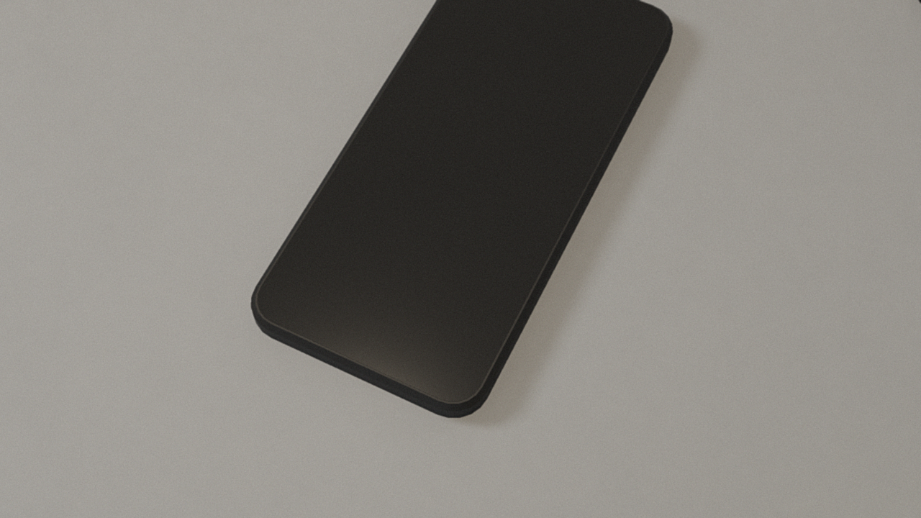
[INFO] the phone at 461,193 camera range: 371 millimeters.
[INFO] depth of the spot at pixel 853,150: 385 millimeters.
[INFO] the spot at pixel 374,183 depth value: 374 millimeters.
[INFO] distance camera to the spot at pixel 57,24: 413 millimeters.
